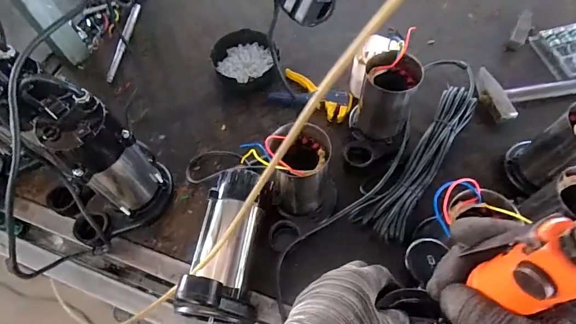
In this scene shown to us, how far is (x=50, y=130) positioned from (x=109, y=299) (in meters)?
0.32

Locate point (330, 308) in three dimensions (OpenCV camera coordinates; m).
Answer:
(0.038, 0.129, 0.319)

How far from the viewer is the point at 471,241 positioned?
0.825 ft

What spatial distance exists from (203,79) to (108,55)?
24.3 centimetres

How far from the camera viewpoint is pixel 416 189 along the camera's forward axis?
2.060 ft

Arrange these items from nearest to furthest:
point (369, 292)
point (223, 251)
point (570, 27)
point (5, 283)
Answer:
point (369, 292)
point (223, 251)
point (570, 27)
point (5, 283)

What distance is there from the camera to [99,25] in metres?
0.89

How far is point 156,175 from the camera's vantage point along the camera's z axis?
1.972 feet

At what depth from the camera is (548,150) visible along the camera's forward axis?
1.886ft

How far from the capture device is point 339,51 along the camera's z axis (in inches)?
34.30

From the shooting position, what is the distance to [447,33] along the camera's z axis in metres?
0.82

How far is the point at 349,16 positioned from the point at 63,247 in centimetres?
91.4

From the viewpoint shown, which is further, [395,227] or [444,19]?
[444,19]

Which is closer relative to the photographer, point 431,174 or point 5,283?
point 431,174

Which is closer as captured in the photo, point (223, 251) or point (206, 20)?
point (223, 251)

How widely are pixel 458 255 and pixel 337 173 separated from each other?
403 millimetres

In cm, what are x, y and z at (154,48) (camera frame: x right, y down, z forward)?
(-30.4, -25.8, 82.9)

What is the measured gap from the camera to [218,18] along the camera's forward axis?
89.5 centimetres

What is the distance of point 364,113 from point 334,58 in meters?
0.27

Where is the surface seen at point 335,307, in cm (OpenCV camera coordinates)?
(4.2, 12.7, 31.8)

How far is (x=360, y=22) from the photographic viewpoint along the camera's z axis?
2.802ft

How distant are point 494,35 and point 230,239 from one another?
761mm

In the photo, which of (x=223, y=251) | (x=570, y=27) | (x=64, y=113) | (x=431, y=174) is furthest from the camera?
(x=570, y=27)
